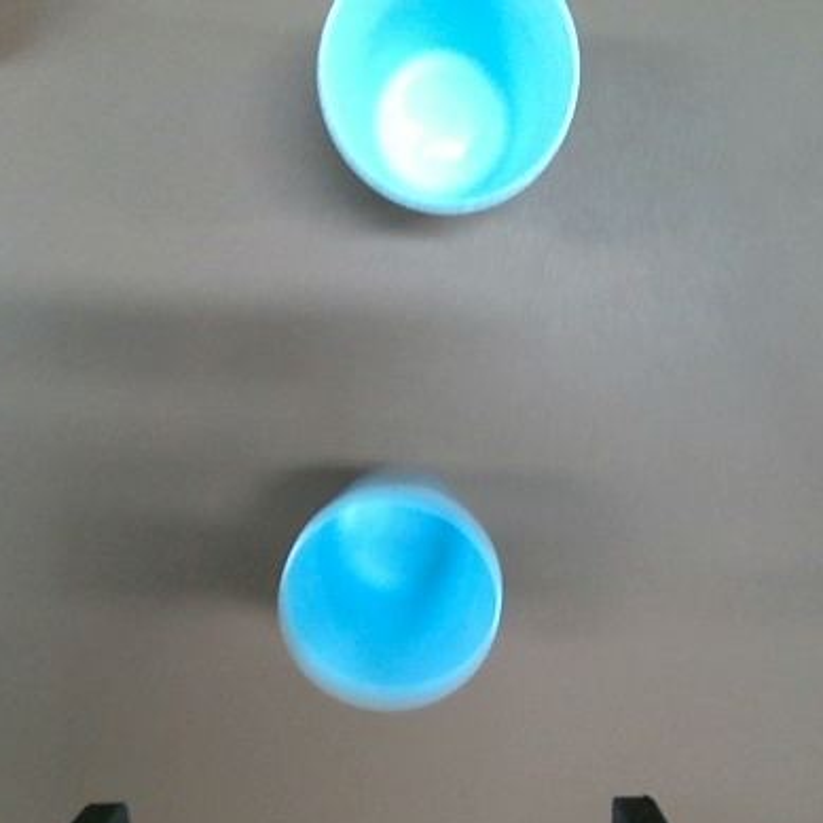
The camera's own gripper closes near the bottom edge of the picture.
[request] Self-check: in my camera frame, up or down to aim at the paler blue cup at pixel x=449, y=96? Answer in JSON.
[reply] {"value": "up"}
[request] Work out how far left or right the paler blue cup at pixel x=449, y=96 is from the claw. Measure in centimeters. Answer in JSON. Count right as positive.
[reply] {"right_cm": 2.0}
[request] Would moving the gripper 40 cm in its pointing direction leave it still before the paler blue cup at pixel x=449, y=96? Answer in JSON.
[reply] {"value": false}
